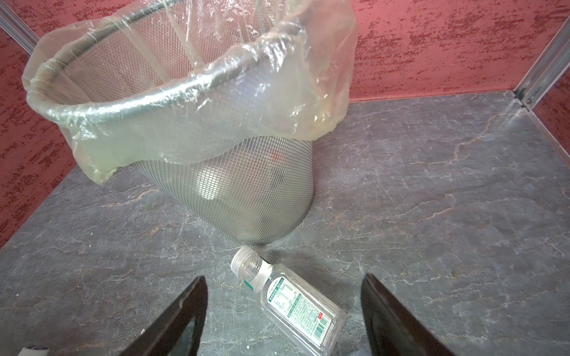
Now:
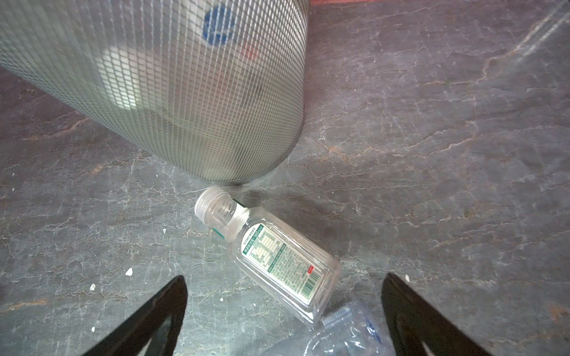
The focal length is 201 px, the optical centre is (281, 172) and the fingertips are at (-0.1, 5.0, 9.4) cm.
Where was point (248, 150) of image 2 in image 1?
[272, 218]
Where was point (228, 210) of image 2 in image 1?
[255, 266]
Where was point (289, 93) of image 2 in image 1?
[302, 176]
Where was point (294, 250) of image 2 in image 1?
[307, 299]
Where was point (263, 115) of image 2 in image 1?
[283, 193]
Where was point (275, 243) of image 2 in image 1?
[293, 293]
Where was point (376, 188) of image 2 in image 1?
[375, 249]
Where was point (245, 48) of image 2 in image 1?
[273, 153]
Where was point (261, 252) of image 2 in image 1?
[282, 300]
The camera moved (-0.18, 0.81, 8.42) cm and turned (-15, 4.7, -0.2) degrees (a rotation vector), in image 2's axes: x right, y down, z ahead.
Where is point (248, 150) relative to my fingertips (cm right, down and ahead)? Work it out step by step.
Match in image 1: (272, 218)
Lens distortion: small, but non-square pixels can throw off triangulation
Estimated depth ≈ 21.1 cm
Right of the camera = (x - centre x) · depth / focal length = (248 - 281) · 21.1 / 201 = -3.5 cm
Down from the camera = (y - centre y) · depth / focal length = (150 - 172) · 21.1 / 201 = -2.3 cm
Offset = (right, down, depth) - fingertips = (-3.5, -2.3, 21.1) - (-0.1, 5.0, 9.4) = (-3.4, -7.3, 11.7) cm
Between the fingers? no
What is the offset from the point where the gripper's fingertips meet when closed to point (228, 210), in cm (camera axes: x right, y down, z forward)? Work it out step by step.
Match in image 1: (255, 266)
Lens distortion: small, but non-square pixels can throw off triangulation
Estimated depth ≈ 21.5 cm
Right of the camera ≈ -5.7 cm
Down from the camera ≈ 3.8 cm
Offset = (right, down, depth) - fingertips = (-5.7, 3.8, 21.5) - (-0.1, 5.0, 9.4) = (-5.6, -1.2, 12.1) cm
Between the fingers? no
